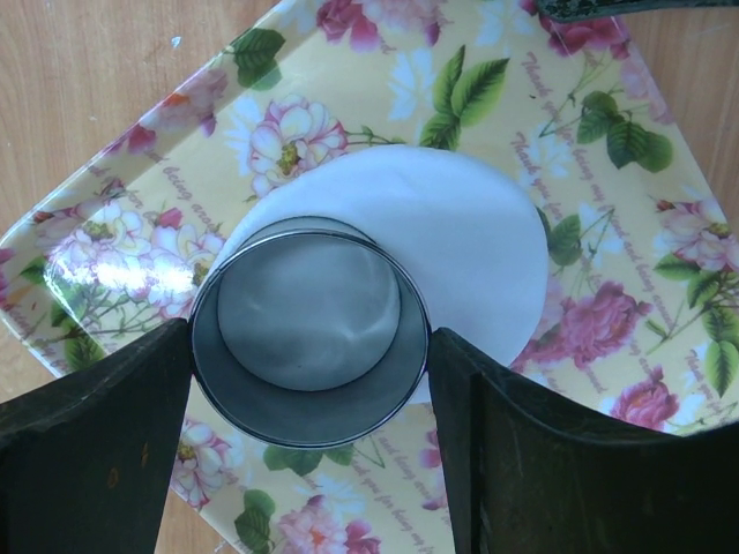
What's the distance to the dough at pixel (475,248) from the camera position?
[A] 17.1 centimeters [B] 35.8 centimeters
=> A
How far is pixel (551,222) from where the picture was taken?
[A] 18.6 centimeters [B] 8.6 centimeters
=> A
How much greater is the camera distance to the flowered tray at pixel (654,287) than to pixel (29,169)?
[A] 2.9 centimeters [B] 4.6 centimeters
=> B
how far is the dough at pixel (475,248) from the flowered tray at pixel (654,287) in real life
[A] 17.9 centimeters [B] 12.1 centimeters [C] 8.1 centimeters
=> C
I want the one farther from the camera, pixel (23,428) or pixel (176,307).
[A] pixel (23,428) [B] pixel (176,307)
=> B
Distance of pixel (181,514) from the lens?
[A] 9.8 centimeters [B] 39.0 centimeters [C] 4.9 centimeters [D] 19.5 centimeters
=> D
